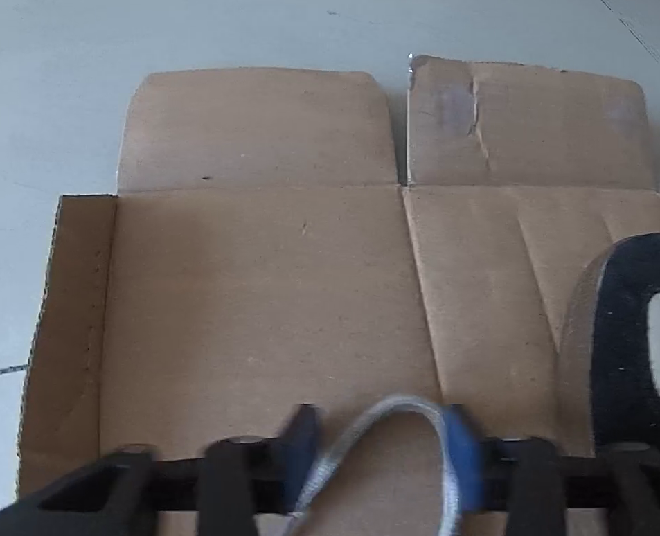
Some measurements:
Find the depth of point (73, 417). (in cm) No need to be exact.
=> That's 16cm.
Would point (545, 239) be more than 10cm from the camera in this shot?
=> Yes
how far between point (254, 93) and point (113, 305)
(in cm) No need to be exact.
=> approx 12cm
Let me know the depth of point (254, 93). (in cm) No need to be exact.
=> Maybe 23cm.
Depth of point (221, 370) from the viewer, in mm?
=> It's 180mm away.
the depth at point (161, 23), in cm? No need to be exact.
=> Estimated at 30cm.
